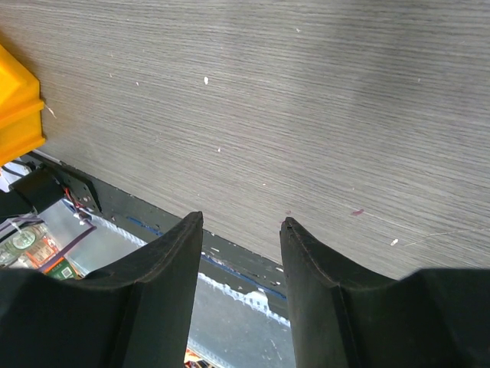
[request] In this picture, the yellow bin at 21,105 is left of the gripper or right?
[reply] Confirmed: left.
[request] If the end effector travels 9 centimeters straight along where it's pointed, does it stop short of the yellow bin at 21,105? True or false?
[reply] True
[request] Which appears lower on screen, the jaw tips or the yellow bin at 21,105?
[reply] The jaw tips are lower in the image.
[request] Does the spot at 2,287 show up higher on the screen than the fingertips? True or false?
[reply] False.
